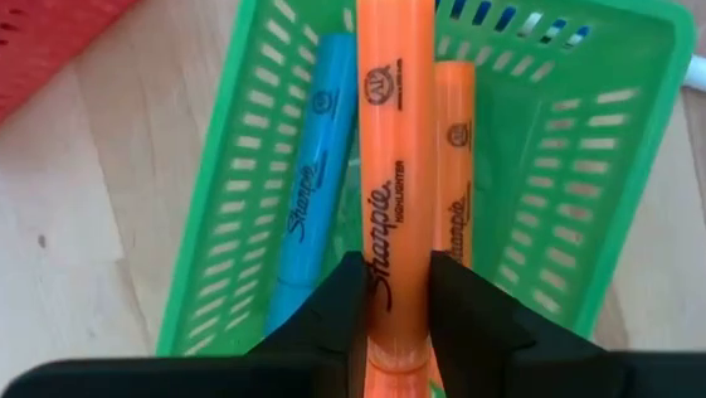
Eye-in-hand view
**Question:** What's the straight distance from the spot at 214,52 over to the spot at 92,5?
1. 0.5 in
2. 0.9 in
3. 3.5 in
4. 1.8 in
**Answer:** 4.

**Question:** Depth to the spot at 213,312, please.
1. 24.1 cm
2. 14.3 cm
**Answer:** 2.

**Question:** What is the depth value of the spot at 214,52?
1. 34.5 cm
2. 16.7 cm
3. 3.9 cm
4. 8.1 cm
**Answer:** 2.

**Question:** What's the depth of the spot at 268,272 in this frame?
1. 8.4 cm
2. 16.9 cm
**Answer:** 2.

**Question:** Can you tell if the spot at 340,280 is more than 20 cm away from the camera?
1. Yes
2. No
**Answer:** 2.

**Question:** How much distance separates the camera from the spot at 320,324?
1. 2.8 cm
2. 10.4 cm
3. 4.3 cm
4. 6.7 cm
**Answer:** 4.

